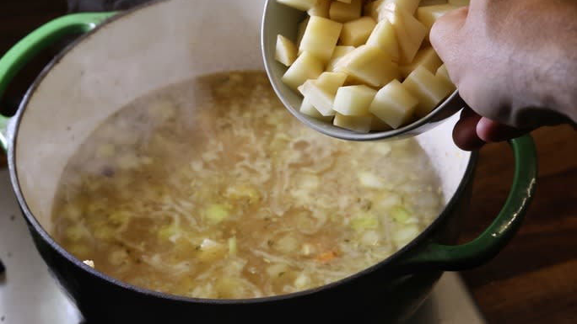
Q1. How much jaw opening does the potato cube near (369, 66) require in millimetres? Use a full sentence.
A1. The span of the potato cube near (369, 66) from edge to edge is 19 mm.

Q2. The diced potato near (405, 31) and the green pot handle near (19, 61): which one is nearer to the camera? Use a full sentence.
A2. From the camera's viewpoint, the closer of the diced potato near (405, 31) and the green pot handle near (19, 61) is the diced potato.

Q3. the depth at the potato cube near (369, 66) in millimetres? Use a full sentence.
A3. The camera's distance to the potato cube near (369, 66) comes out to 506 mm.

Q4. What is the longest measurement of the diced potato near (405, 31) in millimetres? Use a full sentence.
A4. The object referred to as the diced potato near (405, 31) is roughly 29 mm long.

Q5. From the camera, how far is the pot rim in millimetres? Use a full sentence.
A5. The z-distance from the camera to the pot rim is 475 mm.

